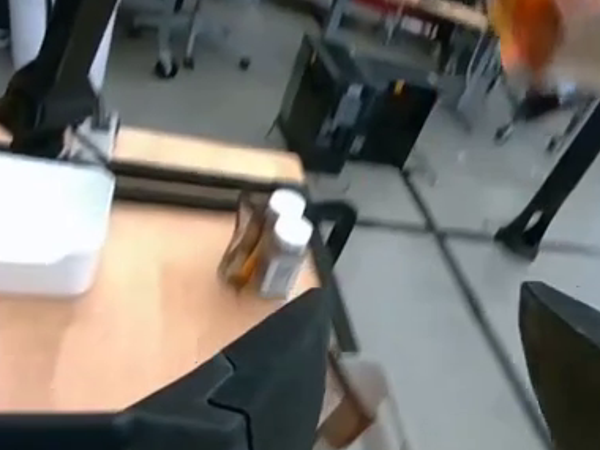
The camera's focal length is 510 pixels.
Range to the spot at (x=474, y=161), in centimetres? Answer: 317.9 centimetres
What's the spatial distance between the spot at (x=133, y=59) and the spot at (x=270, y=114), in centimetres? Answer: 71.8 centimetres
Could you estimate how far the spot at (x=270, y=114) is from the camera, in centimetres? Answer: 268.1 centimetres
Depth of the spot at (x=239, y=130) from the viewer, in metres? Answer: 2.472 metres
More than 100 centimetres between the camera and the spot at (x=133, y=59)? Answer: yes
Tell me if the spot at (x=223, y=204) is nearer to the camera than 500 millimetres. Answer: no
